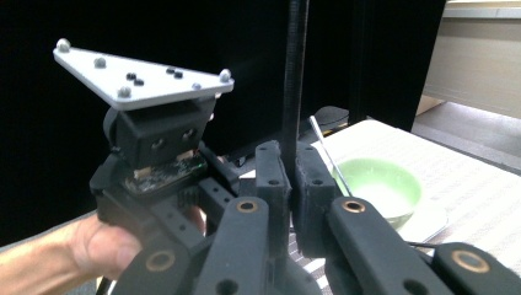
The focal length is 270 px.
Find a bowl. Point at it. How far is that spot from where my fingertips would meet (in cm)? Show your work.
Where the fingertips would meet: pixel (281, 162), depth ≈ 11.2 cm
Bowl: pixel (382, 183), depth ≈ 38.4 cm
Forward = object depth - fingertip depth = 38.4 - 11.2 = 27.2 cm
Right of the fingertips ≈ 16.8 cm
Down from the fingertips ≈ 4.7 cm
Straight-line distance = sqrt(forward^2 + right^2 + down^2) = sqrt(27.2^2 + 16.8^2 + 4.7^2) = 32.3 cm
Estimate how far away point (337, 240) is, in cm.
7.2
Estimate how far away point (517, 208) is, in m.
0.359
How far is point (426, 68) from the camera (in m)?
1.180
